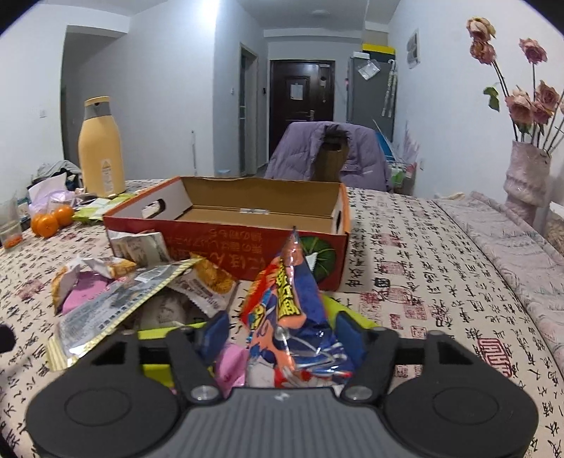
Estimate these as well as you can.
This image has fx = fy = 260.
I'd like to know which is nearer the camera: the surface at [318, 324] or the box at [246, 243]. the surface at [318, 324]
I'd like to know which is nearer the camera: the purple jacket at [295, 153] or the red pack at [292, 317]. the red pack
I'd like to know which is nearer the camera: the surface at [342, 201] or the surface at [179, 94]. the surface at [342, 201]
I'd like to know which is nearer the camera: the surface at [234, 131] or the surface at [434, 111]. the surface at [434, 111]
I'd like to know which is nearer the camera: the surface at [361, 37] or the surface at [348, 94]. the surface at [348, 94]
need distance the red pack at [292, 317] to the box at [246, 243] 16 cm
